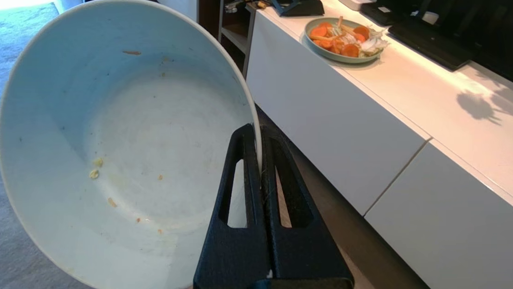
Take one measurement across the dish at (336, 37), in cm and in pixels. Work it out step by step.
Physical span ~ 19.7 cm
Opposite edges: (306, 26), (379, 54)
Span in the image = sqrt((379 - 306)**2 + (54 - 26)**2) = 78 px
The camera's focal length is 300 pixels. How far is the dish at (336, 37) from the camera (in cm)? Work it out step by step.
Depth = focal length * physical span / span in the image = 300 * 19.7 / 78 = 75.8 cm
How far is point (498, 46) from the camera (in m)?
0.744
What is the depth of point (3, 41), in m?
1.357
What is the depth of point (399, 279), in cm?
79.9
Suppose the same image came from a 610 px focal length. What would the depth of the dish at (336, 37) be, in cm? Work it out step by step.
Depth = focal length * physical span / span in the image = 610 * 19.7 / 78 = 154.1 cm
